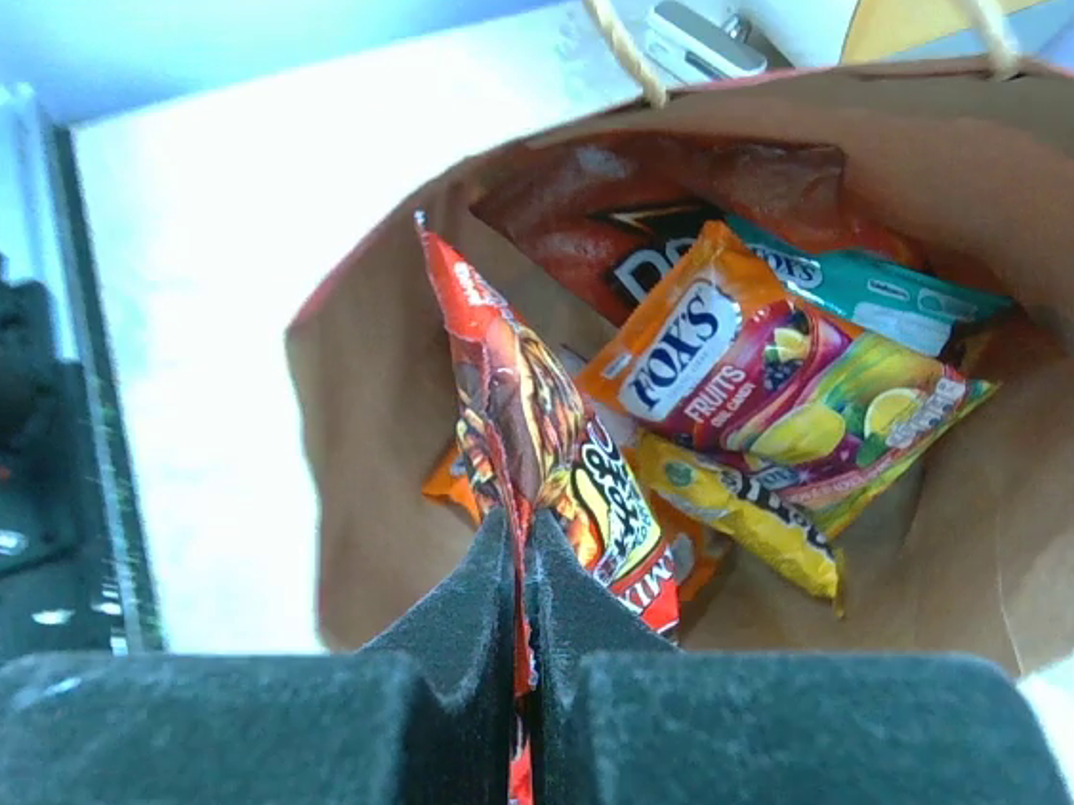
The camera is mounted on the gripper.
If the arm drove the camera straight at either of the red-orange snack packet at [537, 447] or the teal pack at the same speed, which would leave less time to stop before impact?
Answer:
The red-orange snack packet
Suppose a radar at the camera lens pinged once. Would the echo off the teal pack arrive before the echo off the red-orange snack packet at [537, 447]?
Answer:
No
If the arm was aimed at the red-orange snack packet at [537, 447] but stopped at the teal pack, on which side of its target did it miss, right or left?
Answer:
Right
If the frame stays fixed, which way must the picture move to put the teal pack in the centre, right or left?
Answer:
Left
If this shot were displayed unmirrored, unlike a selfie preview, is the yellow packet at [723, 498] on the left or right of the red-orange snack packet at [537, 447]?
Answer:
Right
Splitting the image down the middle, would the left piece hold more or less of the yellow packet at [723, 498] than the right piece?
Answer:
Less
